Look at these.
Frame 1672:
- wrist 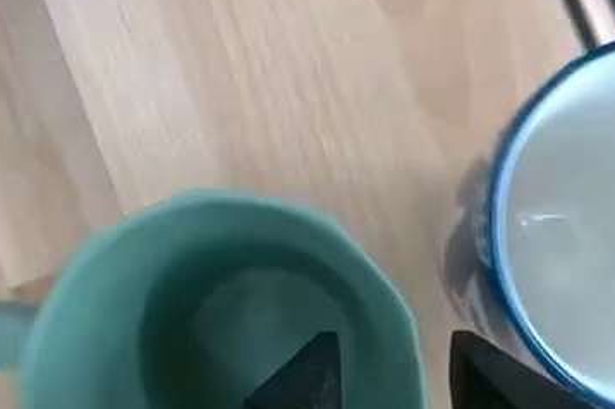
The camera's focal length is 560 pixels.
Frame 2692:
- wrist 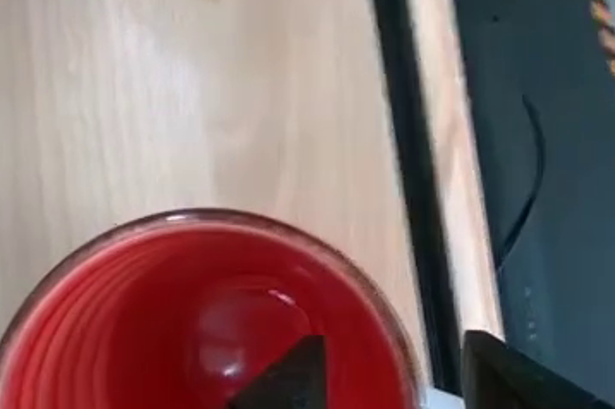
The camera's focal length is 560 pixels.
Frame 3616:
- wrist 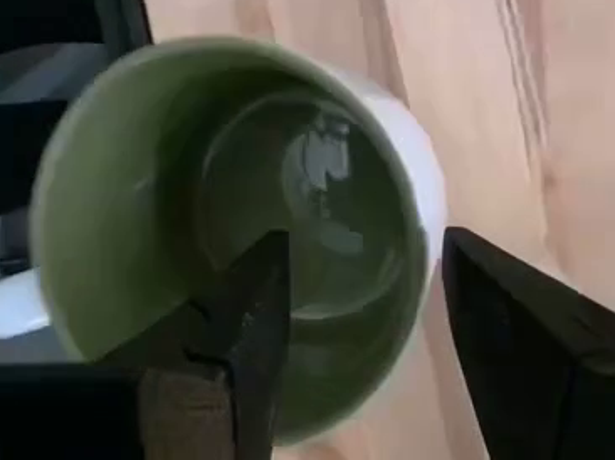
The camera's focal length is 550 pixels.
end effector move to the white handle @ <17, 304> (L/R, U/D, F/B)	0.093 m to the left, 0.033 m down and 0.028 m forward
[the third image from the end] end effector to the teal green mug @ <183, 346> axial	0.059 m
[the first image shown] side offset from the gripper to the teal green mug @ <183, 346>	0.062 m to the left
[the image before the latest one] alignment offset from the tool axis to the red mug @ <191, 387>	0.063 m to the left and 0.049 m down
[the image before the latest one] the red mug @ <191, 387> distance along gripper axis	0.064 m
